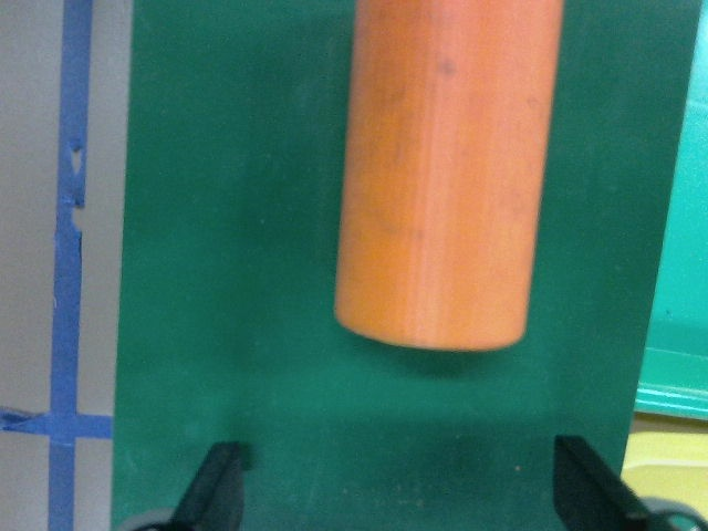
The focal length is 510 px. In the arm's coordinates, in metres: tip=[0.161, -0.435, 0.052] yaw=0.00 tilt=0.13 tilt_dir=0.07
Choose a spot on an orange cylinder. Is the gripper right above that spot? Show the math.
Orange cylinder: pixel (454, 76)
Where the gripper would land: (394, 450)
Error right in the picture ≈ 0.006 m
Error up in the picture ≈ 0.103 m
Picture right, in the arm's axes = (cos(yaw), sin(yaw)) = (cos(0.00), sin(0.00)) = (1.000, 0.000)
Picture up, in the arm's axes = (-sin(yaw), cos(yaw)) = (0.000, 1.000)
Move = error right × picture right + error up × picture up = 0.006 × (1.000, 0.000) + 0.103 × (0.000, 1.000) = (0.006, 0.103) m
Goal = tip + move = (0.161, -0.435) + (0.006, 0.103) = (0.167, -0.332) m
Length of the move = √(0.006² + 0.103²) = 0.103 m
Lined up (within 0.02 m)? 0.103 ≥ 0.02, so no
